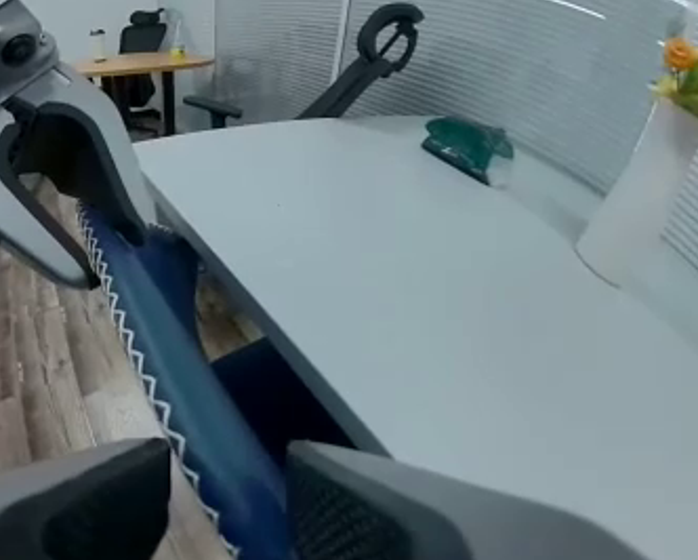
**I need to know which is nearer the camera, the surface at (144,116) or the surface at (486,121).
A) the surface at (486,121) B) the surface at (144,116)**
A

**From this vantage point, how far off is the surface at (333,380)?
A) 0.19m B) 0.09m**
A

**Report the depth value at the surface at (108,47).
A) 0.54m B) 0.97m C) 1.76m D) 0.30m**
C

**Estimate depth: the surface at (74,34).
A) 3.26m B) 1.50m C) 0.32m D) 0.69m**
B

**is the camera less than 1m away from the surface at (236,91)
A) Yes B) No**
B

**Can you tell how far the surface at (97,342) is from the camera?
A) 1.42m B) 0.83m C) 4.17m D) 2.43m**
B

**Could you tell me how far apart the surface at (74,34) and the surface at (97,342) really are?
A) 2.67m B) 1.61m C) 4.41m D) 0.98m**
A

